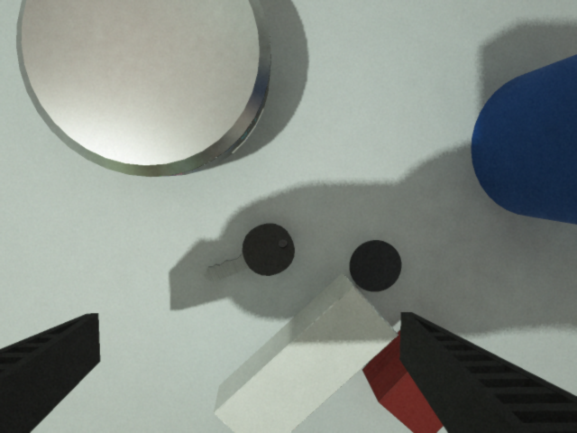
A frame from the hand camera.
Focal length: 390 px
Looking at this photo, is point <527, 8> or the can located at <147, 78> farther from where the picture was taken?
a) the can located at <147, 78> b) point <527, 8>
b

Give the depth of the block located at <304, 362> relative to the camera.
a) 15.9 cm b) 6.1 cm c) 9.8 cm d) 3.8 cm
a

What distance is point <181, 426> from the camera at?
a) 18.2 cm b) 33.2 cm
a

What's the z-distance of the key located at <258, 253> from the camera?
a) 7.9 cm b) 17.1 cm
b

